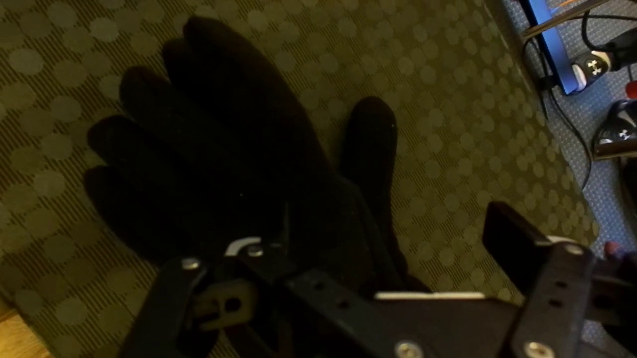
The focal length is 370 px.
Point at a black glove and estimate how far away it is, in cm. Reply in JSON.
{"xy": [215, 158], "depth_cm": 15.6}
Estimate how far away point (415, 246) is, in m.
0.263
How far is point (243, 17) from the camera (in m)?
0.230
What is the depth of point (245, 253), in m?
0.114
